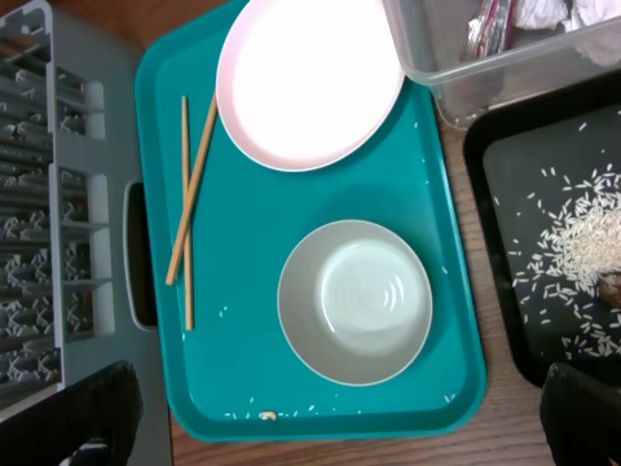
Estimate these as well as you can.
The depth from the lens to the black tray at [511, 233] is 30 cm.
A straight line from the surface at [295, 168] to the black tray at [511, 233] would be 18 cm long.
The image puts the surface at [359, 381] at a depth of 30 cm.
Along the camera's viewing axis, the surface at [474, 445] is 30 cm out.
